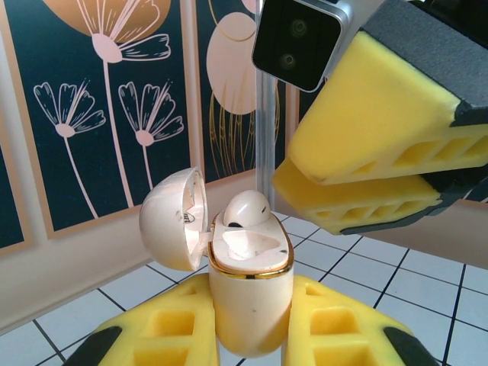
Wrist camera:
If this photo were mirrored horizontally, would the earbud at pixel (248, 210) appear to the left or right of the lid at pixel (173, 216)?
left
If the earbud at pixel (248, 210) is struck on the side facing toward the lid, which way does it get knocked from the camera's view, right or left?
right
